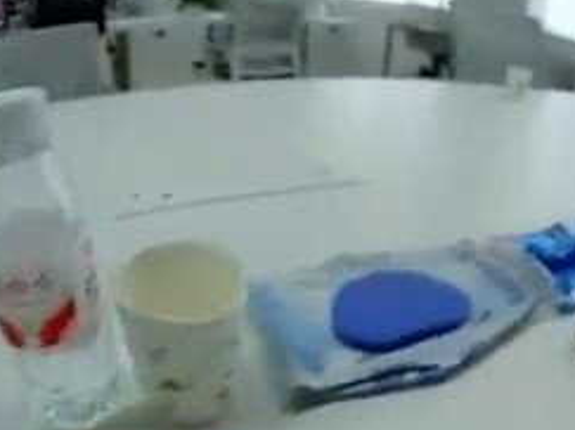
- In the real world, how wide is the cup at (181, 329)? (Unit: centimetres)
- 5.5 cm.
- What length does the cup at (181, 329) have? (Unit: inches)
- 3.8 in.
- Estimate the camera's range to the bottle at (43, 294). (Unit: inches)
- 7.9 in.
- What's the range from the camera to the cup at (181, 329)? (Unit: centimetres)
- 21.7 cm.
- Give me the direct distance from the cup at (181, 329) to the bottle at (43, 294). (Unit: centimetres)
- 6.4 cm.
